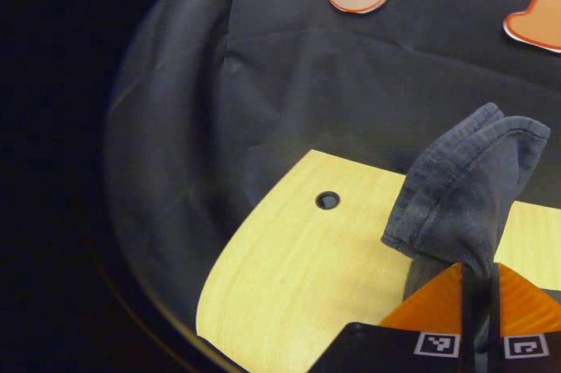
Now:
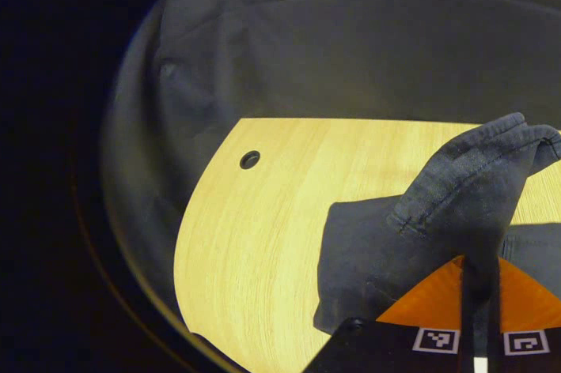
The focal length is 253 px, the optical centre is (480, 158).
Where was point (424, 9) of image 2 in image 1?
[544, 107]
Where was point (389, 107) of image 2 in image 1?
hidden
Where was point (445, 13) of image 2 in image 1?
[560, 115]
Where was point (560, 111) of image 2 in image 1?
out of view
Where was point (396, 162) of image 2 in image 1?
hidden
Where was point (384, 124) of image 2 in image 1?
hidden
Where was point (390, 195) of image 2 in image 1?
hidden
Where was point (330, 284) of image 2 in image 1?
hidden
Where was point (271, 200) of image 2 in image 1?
[354, 249]
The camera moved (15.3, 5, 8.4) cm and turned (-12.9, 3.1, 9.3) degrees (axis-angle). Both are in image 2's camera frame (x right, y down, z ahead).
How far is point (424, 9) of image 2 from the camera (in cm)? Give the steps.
Same point in image 1: (544, 107)
Lens distortion: too large to triangulate
Estimated depth ≈ 32.3 cm
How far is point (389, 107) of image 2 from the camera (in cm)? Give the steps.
Same point in image 1: hidden, so can't triangulate
Estimated depth ≈ 49.2 cm
